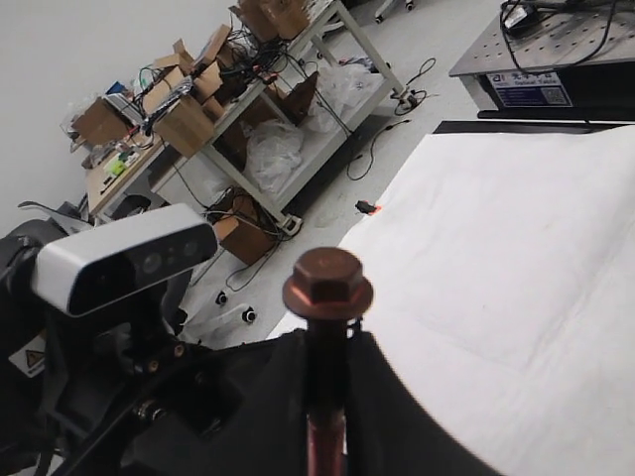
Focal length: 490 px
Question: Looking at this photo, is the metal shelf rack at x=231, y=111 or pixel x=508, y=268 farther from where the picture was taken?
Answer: The metal shelf rack at x=231, y=111.

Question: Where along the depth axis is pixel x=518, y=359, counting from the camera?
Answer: 0.46 m.

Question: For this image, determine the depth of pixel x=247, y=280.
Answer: 2.66 m.

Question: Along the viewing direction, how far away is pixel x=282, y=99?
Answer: 3.29 m.

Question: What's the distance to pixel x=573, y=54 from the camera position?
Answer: 0.63 m.

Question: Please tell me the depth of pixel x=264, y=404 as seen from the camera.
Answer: 0.08 m.

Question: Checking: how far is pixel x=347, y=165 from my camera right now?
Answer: 2.78 m.

